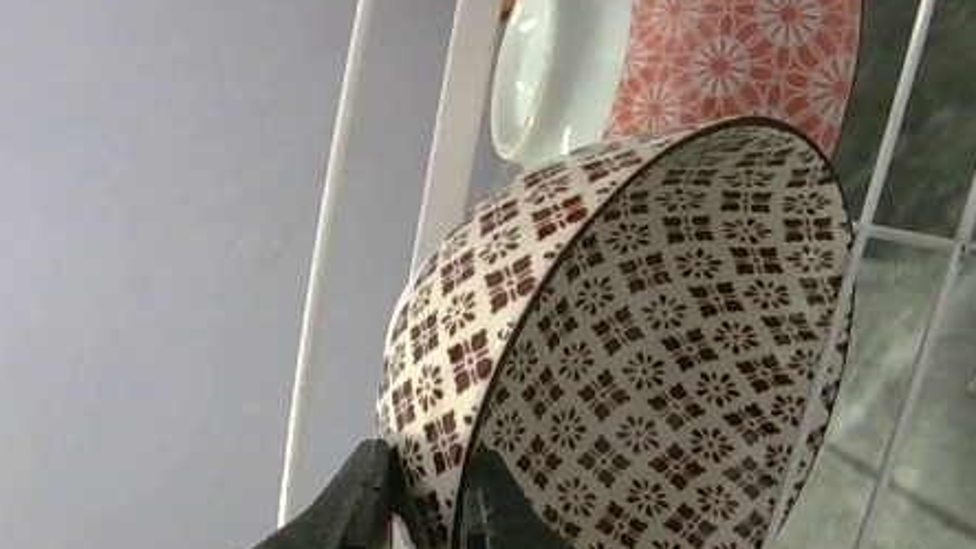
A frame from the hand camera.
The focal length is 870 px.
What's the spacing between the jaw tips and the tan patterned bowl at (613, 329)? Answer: About 67 mm from the tan patterned bowl at (613, 329).
